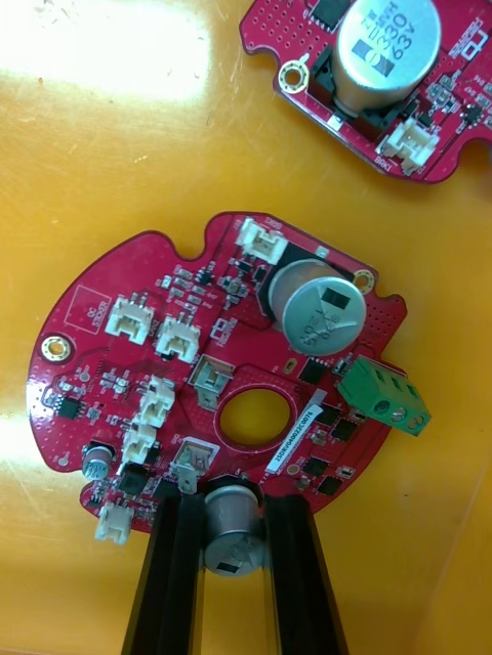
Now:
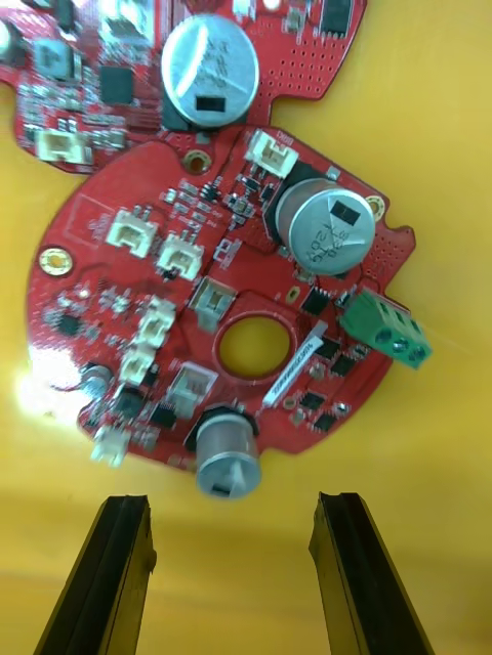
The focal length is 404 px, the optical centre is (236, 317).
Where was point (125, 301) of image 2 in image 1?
moved
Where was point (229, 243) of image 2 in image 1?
moved
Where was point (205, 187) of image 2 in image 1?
moved
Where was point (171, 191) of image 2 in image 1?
moved
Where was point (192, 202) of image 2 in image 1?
moved
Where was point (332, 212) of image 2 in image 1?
moved
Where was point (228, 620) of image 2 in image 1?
out of view
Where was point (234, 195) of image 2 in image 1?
moved
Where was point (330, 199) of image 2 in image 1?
moved
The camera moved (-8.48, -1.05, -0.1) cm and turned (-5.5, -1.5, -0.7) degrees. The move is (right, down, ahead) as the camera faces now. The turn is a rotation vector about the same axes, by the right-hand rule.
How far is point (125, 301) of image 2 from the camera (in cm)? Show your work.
Same point in image 1: it moved, so can't triangulate
Estimated depth: about 9.2 cm
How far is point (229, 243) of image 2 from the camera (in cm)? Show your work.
Same point in image 1: it moved, so can't triangulate
Estimated depth: about 8.8 cm
